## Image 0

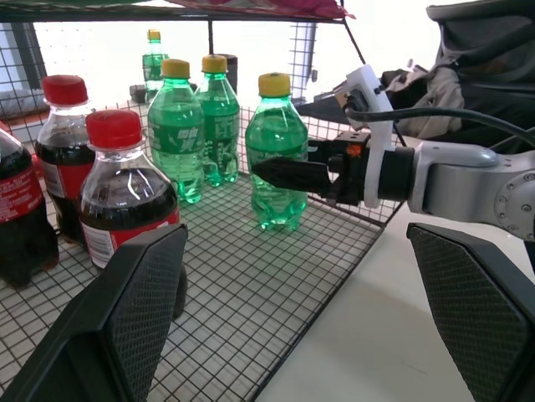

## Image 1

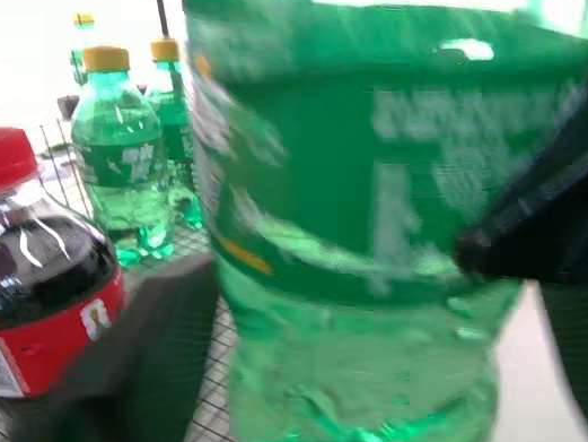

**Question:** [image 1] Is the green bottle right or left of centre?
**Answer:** Left.

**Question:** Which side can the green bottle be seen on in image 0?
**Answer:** Left.

